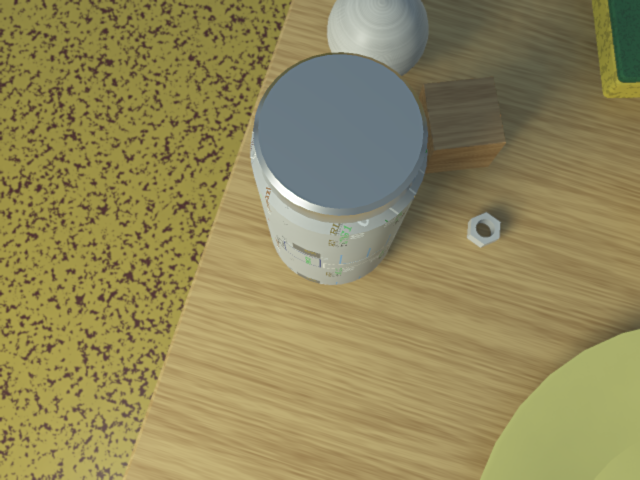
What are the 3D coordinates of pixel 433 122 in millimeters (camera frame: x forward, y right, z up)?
(350, 60, 62)

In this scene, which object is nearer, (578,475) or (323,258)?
(323,258)

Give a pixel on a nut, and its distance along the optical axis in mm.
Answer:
(487, 221), 372 mm

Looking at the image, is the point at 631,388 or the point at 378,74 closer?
the point at 378,74

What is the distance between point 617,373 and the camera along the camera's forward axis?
0.34 m

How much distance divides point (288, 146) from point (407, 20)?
0.489ft

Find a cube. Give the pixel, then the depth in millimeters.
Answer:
(462,124), 350 millimeters

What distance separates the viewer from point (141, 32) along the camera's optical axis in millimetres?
1414

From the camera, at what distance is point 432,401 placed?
0.35 m

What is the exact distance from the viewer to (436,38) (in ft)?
1.32

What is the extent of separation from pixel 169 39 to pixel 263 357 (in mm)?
1196

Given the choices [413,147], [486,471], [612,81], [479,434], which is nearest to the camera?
[413,147]

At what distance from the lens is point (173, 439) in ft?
1.15

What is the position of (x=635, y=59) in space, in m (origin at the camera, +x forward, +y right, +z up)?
(0.372, 0.177, 0.101)

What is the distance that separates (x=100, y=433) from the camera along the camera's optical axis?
1226mm

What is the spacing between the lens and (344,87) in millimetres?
243

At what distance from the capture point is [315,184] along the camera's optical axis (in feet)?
0.77

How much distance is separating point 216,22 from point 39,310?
696 mm

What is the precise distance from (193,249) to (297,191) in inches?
43.31
